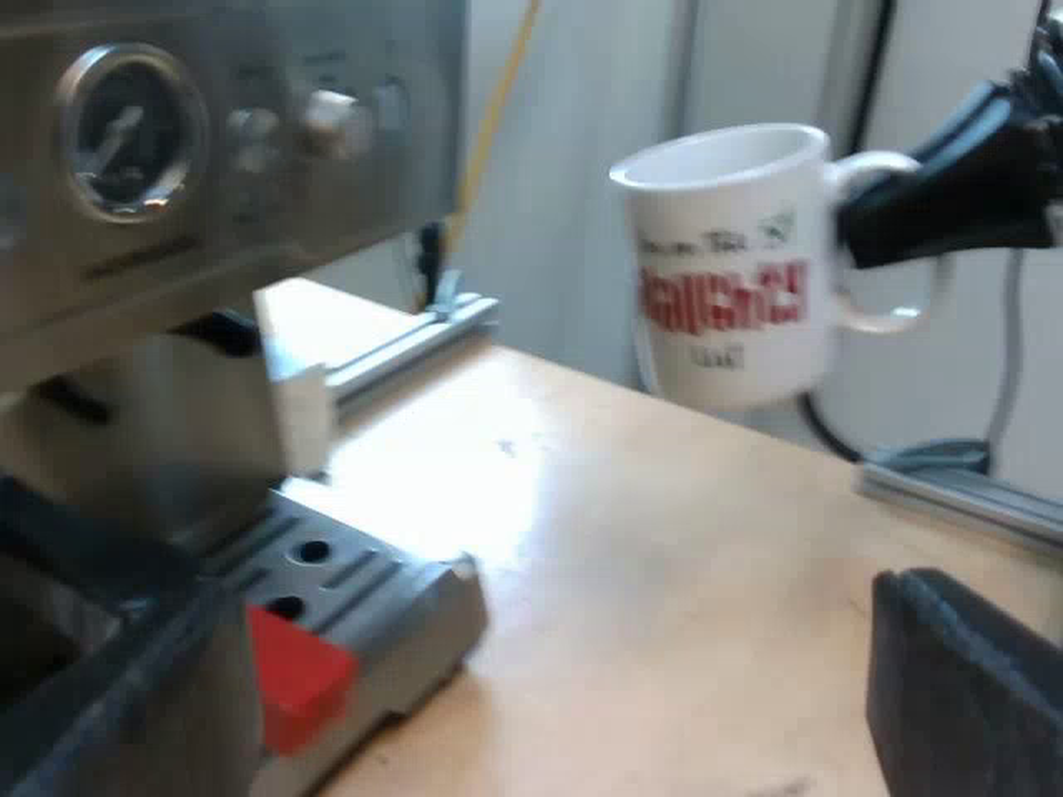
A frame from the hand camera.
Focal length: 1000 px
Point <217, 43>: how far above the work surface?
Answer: 30.4 centimeters.
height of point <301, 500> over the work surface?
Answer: 5.7 centimeters.
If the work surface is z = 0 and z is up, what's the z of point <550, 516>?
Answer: 0.0 centimeters.
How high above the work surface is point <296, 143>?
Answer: 27.2 centimeters.
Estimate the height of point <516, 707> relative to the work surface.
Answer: 0.0 centimeters.
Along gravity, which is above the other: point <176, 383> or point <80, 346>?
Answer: Point <80, 346>.
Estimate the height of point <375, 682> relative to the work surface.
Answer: 4.5 centimeters.
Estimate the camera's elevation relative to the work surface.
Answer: 35.9 centimeters.
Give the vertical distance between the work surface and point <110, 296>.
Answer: 24.6 centimeters.
